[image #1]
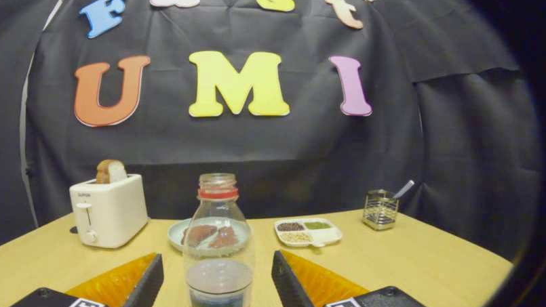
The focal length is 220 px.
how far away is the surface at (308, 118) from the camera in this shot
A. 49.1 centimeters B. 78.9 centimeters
B.
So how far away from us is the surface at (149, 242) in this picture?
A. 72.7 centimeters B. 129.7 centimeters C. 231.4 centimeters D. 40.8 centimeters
D.
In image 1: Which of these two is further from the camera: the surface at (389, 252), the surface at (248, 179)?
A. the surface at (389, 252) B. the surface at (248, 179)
B.
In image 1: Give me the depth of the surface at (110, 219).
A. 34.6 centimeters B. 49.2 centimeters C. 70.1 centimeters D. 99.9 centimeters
A.
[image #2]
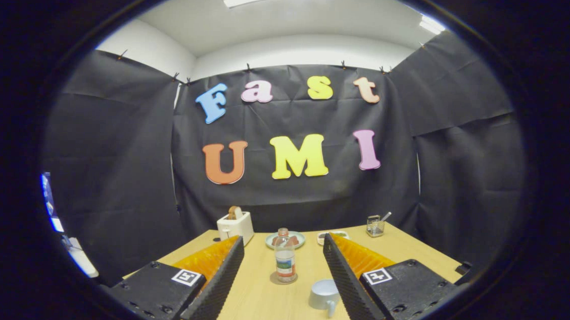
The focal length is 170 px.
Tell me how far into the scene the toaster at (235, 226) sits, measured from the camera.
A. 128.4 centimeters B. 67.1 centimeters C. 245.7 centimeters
B.
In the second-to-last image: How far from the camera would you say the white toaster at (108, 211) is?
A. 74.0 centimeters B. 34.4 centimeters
B.
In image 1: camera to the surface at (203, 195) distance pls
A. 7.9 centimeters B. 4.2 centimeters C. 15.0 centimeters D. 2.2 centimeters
C.
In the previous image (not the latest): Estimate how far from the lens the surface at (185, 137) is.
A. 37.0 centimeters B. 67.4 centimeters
B.
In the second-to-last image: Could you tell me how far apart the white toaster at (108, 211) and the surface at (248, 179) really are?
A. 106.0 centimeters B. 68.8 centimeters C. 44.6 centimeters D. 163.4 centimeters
C.
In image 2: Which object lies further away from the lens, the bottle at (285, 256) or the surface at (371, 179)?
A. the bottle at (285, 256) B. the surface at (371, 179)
B.
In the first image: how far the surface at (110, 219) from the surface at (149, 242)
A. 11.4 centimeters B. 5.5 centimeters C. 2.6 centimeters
A.
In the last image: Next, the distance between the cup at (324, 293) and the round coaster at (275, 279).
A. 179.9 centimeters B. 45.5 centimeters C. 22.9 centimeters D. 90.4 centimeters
C.
